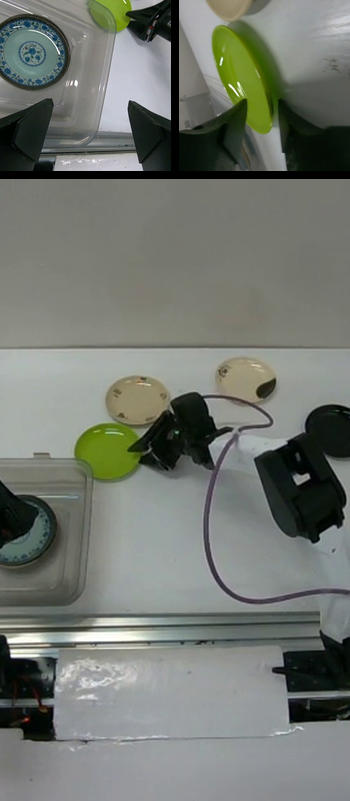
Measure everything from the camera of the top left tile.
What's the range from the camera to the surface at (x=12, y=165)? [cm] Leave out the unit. 8.5
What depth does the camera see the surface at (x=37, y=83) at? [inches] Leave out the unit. 12.1
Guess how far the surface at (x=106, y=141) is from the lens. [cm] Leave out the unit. 42.5
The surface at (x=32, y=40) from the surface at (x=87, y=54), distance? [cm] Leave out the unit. 14.5
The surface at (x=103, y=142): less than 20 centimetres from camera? No
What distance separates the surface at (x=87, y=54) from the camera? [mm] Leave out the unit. 386
